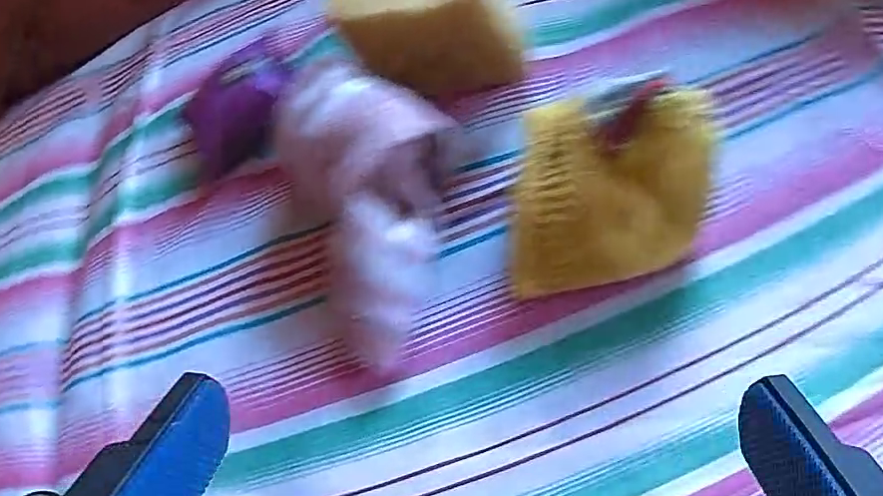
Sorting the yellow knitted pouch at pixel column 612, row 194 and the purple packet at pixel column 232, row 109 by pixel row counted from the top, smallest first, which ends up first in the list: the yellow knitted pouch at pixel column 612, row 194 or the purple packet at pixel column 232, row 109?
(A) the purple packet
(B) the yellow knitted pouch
A
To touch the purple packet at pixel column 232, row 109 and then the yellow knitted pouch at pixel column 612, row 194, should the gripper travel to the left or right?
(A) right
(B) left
A
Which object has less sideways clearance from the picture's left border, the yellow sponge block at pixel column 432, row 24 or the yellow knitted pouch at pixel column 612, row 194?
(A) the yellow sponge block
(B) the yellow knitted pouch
A
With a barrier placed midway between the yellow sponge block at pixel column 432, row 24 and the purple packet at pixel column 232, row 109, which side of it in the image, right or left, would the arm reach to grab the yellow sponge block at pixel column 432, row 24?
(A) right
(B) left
A
